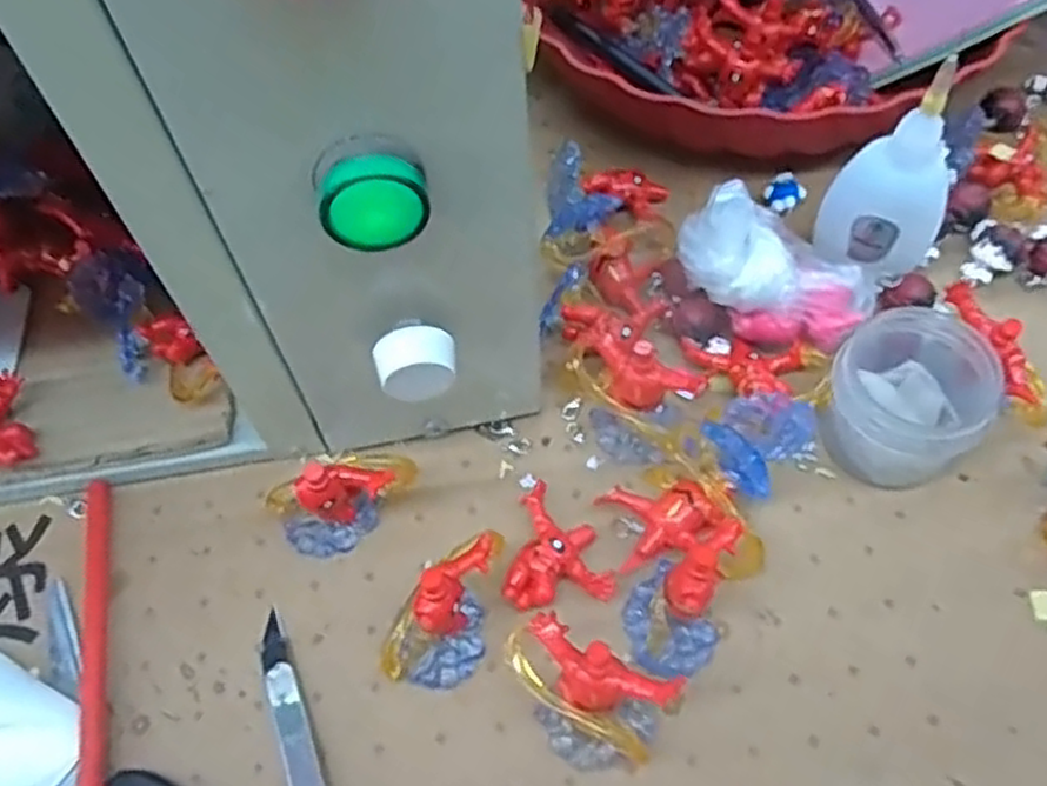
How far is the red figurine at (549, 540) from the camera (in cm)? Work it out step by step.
Edges: (537, 479), (537, 608)
Real size ≈ 4.6 cm
Apparent size = 608 - 479 = 129 px
Focal length ≈ 880 px
Depth = focal length · real size / apparent size = 880 · 4.6 / 129 = 31.4 cm
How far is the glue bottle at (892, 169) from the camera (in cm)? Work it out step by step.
Edges: (957, 58), (854, 264)
Real size ≈ 8.9 cm
Apparent size = √((957 - 854)² + (264 - 58)²) = 230 px
Depth = focal length · real size / apparent size = 880 · 8.9 / 230 = 34.1 cm
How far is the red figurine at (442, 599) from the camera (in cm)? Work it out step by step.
Edges: (482, 531), (454, 686)
Real size ≈ 5.2 cm
Apparent size = √((482 - 454)² + (686 - 531)²) = 158 px
Depth = focal length · real size / apparent size = 880 · 5.2 / 158 = 29.0 cm
